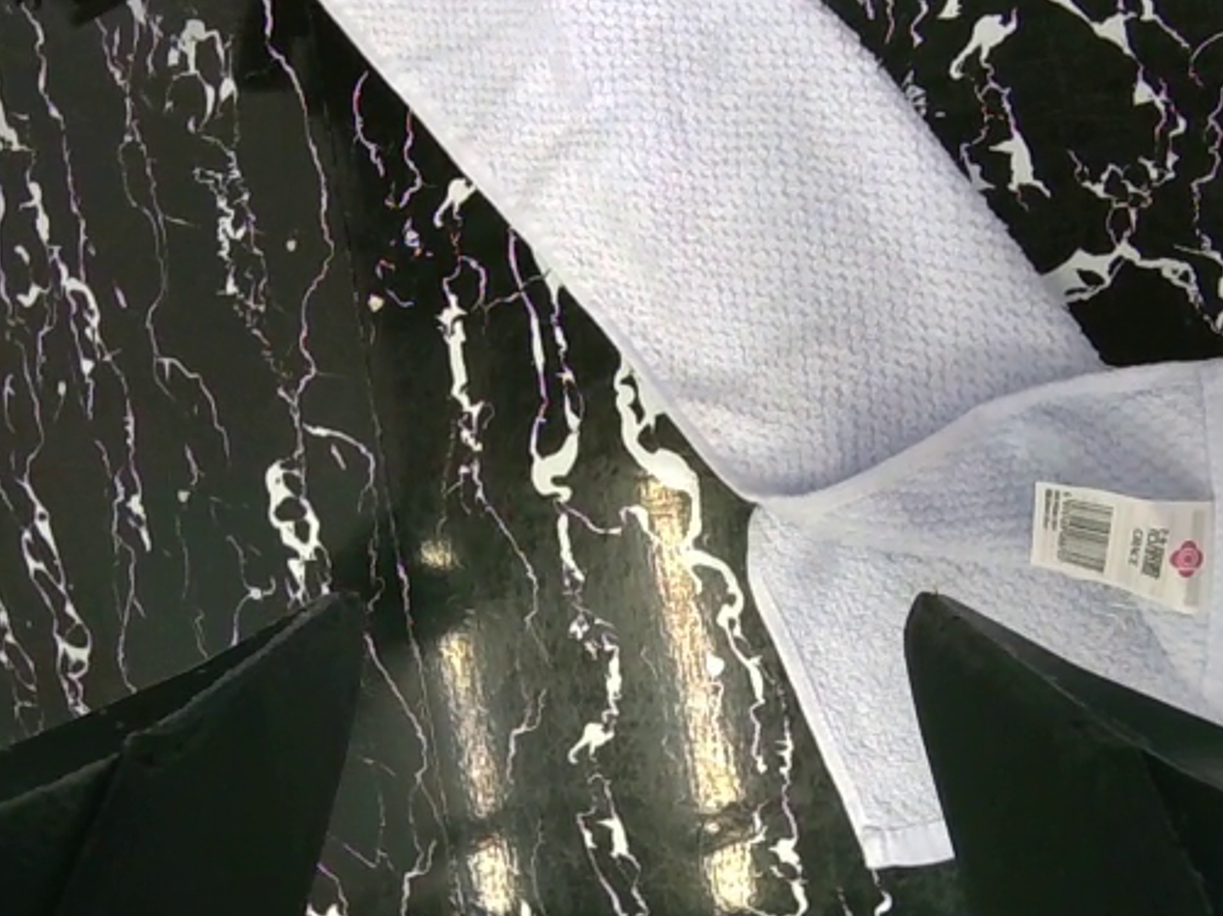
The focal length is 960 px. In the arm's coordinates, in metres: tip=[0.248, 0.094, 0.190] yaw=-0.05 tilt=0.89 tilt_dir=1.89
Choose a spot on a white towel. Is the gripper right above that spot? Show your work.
White towel: at (695, 147)
Going straight down, the gripper lands at: (838, 530)
Error right in the picture ≈ -0.053 m
Error up in the picture ≈ 0.124 m
Picture right, in the arm's axes = (cos(yaw), sin(yaw)) = (cos(-0.05), sin(-0.05)) = (0.999, -0.050)
Picture up, in the arm's axes = (-sin(yaw), cos(yaw)) = (0.050, 0.999)
Move = error right · picture right + error up · picture up = -0.053 · (0.999, -0.050) + 0.124 · (0.050, 0.999) = (-0.047, 0.127) m
Goal = tip + move = (0.248, 0.094) + (-0.047, 0.127) = (0.201, 0.221) m
Distance to move = √((-0.047)² + 0.127²) = 0.135 m
Lined up (within 0.02 m)? 0.135 ≥ 0.02, so no
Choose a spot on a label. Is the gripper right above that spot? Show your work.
Label: at (1146, 549)
Going straight down, the gripper lands at: (838, 530)
Error right in the picture ≈ 0.082 m
Error up in the picture ≈ -0.002 m
Picture right, in the arm's axes = (cos(yaw), sin(yaw)) = (cos(-0.05), sin(-0.05)) = (0.999, -0.050)
Picture up, in the arm's axes = (-sin(yaw), cos(yaw)) = (0.050, 0.999)
Move = error right · picture right + error up · picture up = 0.082 · (0.999, -0.050) + (-0.002) · (0.050, 0.999) = (0.082, -0.006) m
Goal = tip + move = (0.248, 0.094) + (0.082, -0.006) = (0.330, 0.088) m
Distance to move = √(0.082² + (-0.006)²) = 0.082 m
Lined up (within 0.02 m)? 0.082 ≥ 0.02, so no
